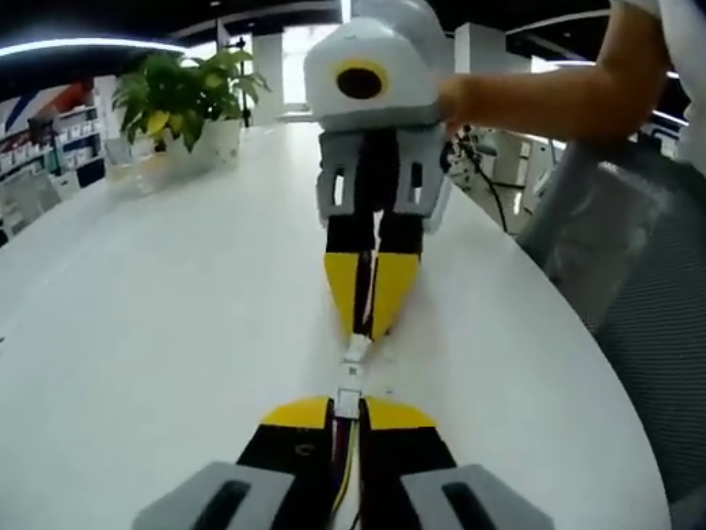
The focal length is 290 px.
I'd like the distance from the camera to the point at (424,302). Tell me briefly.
215 millimeters.
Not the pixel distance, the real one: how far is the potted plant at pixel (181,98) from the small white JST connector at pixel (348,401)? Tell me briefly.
Roughly 647 millimeters in a straight line.
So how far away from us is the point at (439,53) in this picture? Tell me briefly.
132 millimeters or so.
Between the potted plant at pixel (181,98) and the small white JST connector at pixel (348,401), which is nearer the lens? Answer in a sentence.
The small white JST connector sits closer.
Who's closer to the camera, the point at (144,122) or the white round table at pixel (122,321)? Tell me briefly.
Closer: the white round table at pixel (122,321)
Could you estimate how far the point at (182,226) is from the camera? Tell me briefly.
About 337 millimeters.
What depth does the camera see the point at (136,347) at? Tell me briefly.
Maybe 163 millimeters.
